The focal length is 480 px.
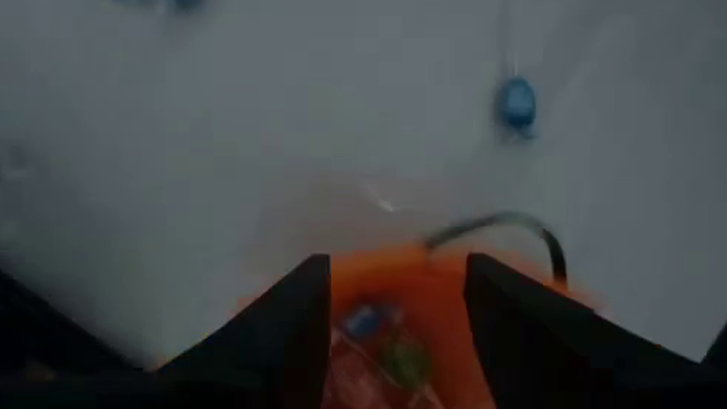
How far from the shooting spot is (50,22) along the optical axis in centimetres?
26.8

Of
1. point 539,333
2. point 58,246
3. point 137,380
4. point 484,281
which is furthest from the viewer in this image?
point 58,246

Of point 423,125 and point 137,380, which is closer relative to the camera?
point 137,380

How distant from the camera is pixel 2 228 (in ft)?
0.891

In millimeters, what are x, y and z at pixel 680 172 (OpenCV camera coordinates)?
(201, -20, 302)

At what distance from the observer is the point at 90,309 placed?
27.8 centimetres

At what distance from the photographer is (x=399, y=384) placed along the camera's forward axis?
267mm

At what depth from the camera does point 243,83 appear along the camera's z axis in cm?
27.8

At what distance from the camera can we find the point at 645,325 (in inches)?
11.97

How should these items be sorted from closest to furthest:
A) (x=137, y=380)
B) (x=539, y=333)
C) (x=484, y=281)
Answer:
(x=137, y=380), (x=539, y=333), (x=484, y=281)

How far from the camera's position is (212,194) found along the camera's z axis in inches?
11.03

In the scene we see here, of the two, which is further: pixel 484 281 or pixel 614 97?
pixel 614 97

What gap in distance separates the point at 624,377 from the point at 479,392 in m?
0.237

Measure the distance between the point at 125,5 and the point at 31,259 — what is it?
158 mm

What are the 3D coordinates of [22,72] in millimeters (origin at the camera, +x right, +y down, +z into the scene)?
(-197, -76, 268)

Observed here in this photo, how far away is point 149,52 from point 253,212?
11.2cm

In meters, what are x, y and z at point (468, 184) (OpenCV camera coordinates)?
(0.064, -0.012, 0.291)

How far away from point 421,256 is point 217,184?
0.421 ft

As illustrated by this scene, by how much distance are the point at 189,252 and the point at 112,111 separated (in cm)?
9.4

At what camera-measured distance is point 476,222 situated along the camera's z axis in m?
0.293

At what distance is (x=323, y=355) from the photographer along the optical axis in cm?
9.2

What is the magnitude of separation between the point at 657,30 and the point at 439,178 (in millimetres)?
168

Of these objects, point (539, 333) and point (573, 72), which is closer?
point (539, 333)
